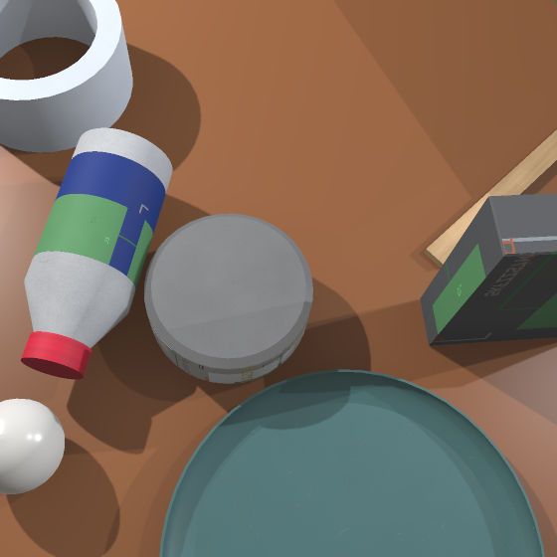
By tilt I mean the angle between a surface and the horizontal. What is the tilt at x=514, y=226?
0 deg
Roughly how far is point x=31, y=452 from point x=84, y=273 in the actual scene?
83 mm
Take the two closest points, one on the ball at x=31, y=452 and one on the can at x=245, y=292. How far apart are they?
60 mm
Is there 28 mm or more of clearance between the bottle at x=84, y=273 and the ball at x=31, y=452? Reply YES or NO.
NO
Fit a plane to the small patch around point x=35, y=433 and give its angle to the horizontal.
37 deg
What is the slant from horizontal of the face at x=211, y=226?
0 deg
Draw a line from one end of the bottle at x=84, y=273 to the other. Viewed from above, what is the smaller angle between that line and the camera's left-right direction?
79 deg
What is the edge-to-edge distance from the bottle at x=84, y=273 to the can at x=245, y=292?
4 mm
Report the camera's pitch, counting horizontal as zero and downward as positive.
66 deg
